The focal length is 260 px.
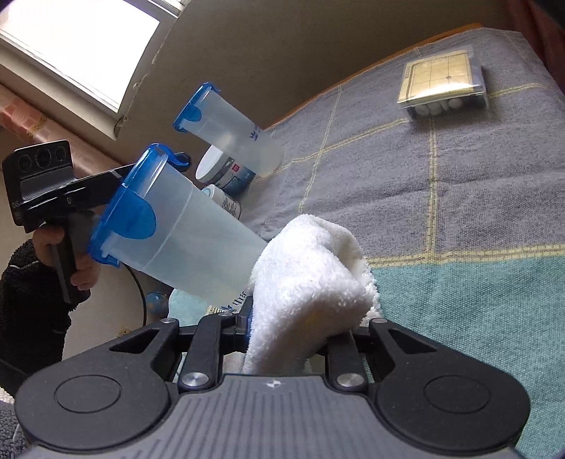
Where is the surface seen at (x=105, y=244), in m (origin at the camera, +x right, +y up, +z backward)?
(-0.098, -0.001, -0.132)

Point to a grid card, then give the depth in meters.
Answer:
(445, 80), 0.168 meters

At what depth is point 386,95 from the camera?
26.8cm

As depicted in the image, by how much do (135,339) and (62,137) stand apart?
1538 mm

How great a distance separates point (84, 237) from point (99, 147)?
1289 millimetres

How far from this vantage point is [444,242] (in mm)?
146

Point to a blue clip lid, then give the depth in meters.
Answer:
(130, 203), 0.130 meters

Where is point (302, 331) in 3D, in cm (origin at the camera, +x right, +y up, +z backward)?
(0.9, -2.9, -8.3)

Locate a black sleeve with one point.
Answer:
(22, 283)

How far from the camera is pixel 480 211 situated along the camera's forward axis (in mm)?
131

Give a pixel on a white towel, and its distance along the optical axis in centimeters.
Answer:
(311, 276), 8.6 centimeters

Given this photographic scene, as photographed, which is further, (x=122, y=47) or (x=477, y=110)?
(x=122, y=47)

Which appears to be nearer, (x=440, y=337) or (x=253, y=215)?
(x=440, y=337)

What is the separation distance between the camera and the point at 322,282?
0.273 ft

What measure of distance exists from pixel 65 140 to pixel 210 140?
205mm

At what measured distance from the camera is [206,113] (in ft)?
1.032

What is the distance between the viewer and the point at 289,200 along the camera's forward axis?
0.315m

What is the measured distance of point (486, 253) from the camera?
119 mm

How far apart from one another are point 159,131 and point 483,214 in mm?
1095

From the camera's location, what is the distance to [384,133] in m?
0.244

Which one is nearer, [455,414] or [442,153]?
[455,414]
